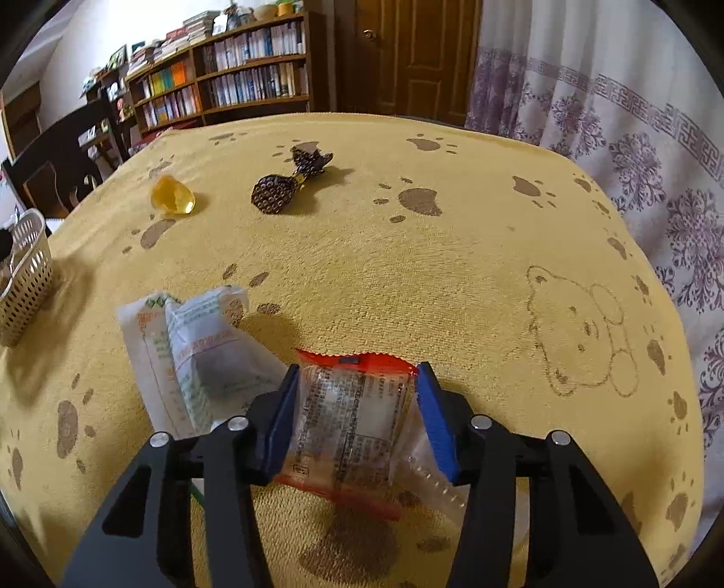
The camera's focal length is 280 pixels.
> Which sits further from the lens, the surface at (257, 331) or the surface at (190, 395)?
The surface at (257, 331)
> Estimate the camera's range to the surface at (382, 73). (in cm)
About 118.6 cm
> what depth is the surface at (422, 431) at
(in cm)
About 9.9 cm
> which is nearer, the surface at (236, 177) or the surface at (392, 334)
The surface at (392, 334)
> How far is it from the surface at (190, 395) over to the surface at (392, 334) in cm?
About 10.5 cm
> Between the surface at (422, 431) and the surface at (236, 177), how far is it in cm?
About 28.5 cm
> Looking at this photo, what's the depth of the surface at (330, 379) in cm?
About 10.9 cm
